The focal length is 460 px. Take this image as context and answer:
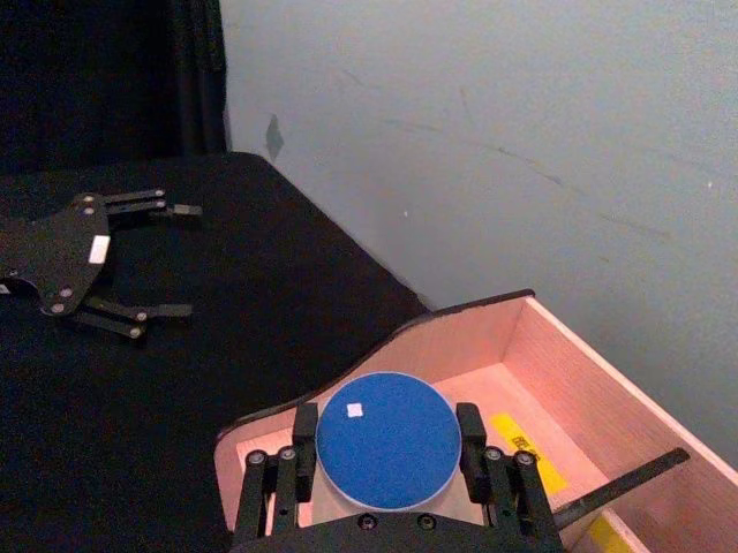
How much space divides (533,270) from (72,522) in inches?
13.76

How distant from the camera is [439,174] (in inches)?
16.21

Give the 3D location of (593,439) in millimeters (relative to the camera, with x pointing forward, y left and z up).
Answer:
(236, -119, -85)

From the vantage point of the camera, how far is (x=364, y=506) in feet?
0.433

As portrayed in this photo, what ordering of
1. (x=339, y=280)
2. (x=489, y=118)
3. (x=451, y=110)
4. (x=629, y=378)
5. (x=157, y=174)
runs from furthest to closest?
1. (x=157, y=174)
2. (x=339, y=280)
3. (x=451, y=110)
4. (x=489, y=118)
5. (x=629, y=378)

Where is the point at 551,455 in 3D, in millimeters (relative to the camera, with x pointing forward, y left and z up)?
(241, -99, -96)

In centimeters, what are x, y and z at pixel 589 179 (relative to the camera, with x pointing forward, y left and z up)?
(29.1, -14.4, 6.3)

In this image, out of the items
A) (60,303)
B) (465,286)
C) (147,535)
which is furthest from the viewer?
(465,286)

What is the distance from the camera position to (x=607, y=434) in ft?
0.747

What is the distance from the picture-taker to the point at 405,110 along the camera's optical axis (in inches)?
16.92

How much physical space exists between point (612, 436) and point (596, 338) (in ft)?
0.350

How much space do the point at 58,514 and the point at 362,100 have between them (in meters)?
0.436

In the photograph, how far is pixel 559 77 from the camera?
0.954ft

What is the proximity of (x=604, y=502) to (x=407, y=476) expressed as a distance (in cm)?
8.7

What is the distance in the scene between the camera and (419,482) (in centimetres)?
13.7

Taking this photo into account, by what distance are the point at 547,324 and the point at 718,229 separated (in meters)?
0.100

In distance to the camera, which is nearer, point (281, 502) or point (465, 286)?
point (281, 502)

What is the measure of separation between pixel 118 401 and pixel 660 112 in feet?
1.333

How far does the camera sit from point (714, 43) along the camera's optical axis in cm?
21.9

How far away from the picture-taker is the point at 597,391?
229 millimetres

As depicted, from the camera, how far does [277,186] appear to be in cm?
68.3

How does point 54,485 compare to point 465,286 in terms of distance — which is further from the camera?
point 465,286
